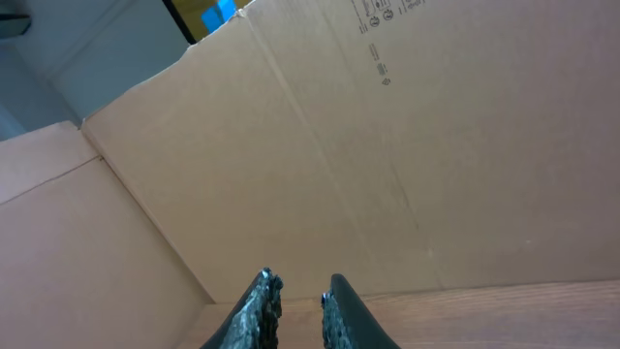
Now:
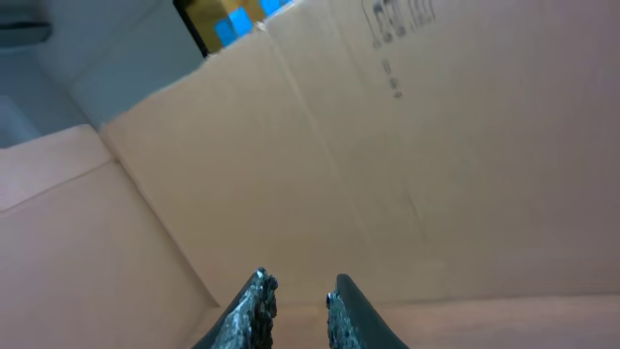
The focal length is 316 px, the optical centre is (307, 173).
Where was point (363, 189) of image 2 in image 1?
[354, 180]
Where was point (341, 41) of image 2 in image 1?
[326, 26]
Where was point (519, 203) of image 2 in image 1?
[513, 190]
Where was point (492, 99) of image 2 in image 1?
[484, 84]
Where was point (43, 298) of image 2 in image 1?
[29, 301]
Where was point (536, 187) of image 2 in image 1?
[529, 174]
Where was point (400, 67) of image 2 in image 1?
[388, 52]
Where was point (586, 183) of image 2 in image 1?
[580, 169]
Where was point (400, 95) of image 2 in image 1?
[389, 82]
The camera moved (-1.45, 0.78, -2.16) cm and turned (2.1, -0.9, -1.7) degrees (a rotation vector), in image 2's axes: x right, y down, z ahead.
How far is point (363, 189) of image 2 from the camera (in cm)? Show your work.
In image 1: (354, 180)
Lens distortion: small
With the camera's turn undone = (354, 180) rotated by (-2.1, 0.9, 1.7) degrees = (359, 193)
Parallax in x = 359 - 363 = -4 px, too small to triangulate
Estimated depth ≈ 71.6 cm
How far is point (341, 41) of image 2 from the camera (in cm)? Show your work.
In image 1: (326, 26)
Lens distortion: small
With the camera's turn undone = (326, 26) rotated by (-2.1, 0.9, 1.7) degrees = (335, 40)
Parallax in x = 335 - 341 = -6 px, too small to triangulate
Estimated depth ≈ 59.2 cm
